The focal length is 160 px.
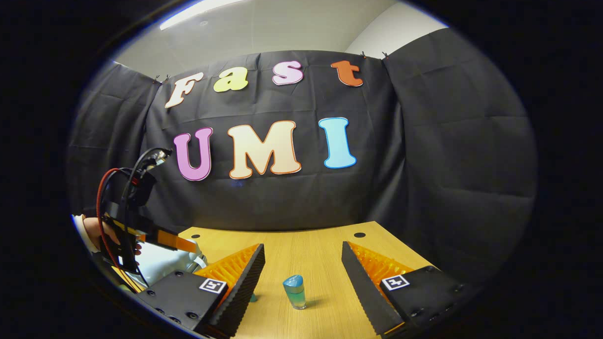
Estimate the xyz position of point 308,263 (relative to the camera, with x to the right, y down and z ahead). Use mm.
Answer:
(24, 396, 496)

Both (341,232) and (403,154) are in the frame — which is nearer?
(341,232)

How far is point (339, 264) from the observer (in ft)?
1.54

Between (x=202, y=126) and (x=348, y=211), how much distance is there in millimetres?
1042

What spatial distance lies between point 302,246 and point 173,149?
101.5cm

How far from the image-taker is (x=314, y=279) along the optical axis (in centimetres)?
39.9

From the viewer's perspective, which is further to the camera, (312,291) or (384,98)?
(384,98)

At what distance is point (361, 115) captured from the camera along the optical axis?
884mm

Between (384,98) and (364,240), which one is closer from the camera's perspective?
(364,240)

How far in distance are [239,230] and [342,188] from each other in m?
0.65

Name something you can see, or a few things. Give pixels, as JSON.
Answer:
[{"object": "small teal bottle", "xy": [295, 291]}]

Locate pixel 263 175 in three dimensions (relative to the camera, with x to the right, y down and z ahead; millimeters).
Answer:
(-195, 34, 812)

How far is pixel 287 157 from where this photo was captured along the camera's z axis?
0.83m

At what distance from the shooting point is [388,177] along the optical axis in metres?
0.87

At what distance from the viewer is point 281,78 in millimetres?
887

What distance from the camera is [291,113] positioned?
0.86 meters

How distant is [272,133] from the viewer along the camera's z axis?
2.731 feet

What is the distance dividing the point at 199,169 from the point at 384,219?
116.6 cm
